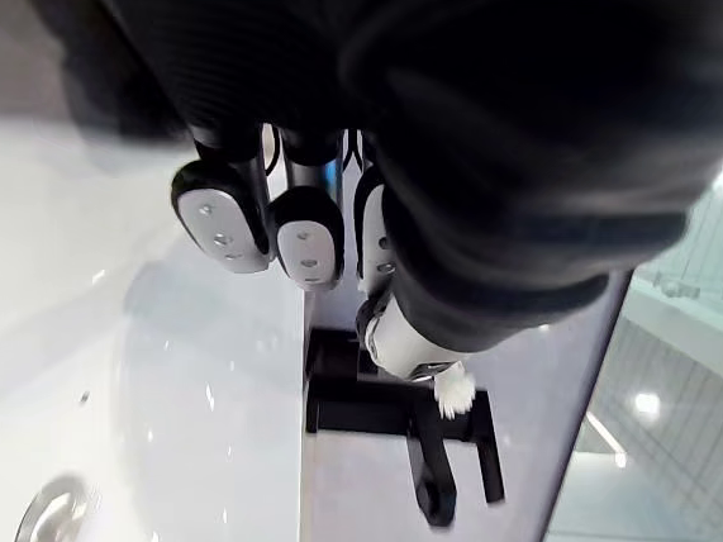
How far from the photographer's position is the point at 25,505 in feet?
0.625

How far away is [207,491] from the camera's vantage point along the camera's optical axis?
0.951ft

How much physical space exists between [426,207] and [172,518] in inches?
13.28

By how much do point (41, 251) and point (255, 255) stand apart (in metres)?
0.112

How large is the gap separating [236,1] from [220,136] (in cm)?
3.0

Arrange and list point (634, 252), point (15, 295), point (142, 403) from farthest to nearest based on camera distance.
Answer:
1. point (142, 403)
2. point (15, 295)
3. point (634, 252)

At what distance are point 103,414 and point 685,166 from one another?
29.6 centimetres

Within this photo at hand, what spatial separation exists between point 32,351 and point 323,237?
17.4 centimetres

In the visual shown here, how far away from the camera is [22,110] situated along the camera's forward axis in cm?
12.1

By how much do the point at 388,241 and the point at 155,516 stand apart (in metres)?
0.314

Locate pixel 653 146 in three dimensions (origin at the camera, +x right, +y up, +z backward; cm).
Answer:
(3.8, 1.6, -5.0)

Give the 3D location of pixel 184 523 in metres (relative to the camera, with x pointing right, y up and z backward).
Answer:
(-0.139, -0.199, -0.292)

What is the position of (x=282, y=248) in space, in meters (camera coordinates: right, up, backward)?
(-0.021, 0.006, -0.106)

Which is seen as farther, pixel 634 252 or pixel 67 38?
pixel 67 38

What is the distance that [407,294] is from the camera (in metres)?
0.085

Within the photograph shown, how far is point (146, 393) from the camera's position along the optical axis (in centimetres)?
25.0

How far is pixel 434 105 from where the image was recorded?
0.180 feet

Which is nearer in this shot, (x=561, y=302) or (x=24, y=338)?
(x=561, y=302)

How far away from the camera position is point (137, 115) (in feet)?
0.553

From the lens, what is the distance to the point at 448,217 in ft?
0.207

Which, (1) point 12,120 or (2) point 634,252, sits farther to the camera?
(1) point 12,120

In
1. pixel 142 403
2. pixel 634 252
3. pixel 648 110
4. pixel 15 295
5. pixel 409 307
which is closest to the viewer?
pixel 648 110

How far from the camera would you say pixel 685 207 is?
64 mm
